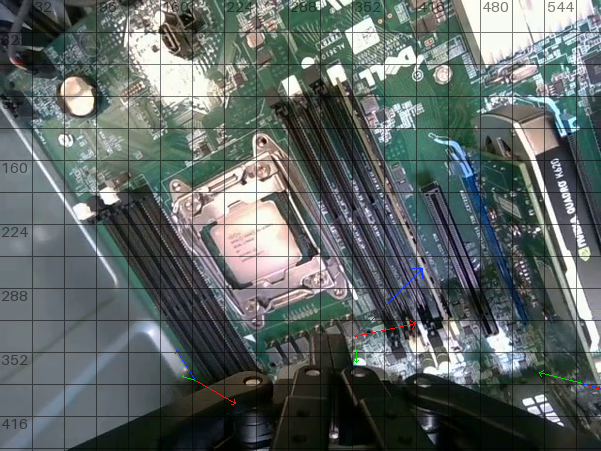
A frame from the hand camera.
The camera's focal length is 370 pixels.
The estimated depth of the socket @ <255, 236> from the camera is 205 mm.
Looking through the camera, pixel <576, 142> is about 167 mm away.
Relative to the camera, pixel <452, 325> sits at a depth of 195 mm.
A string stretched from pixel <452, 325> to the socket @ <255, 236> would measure 116 mm.
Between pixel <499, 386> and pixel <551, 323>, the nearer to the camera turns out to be pixel <551, 323>.
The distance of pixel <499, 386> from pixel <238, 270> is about 172 mm.
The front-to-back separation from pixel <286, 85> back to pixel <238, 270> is 47 mm.
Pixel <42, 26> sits 199 mm from the camera.
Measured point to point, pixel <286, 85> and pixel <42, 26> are 145 mm apart.
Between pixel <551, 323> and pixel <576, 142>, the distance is 83 mm.
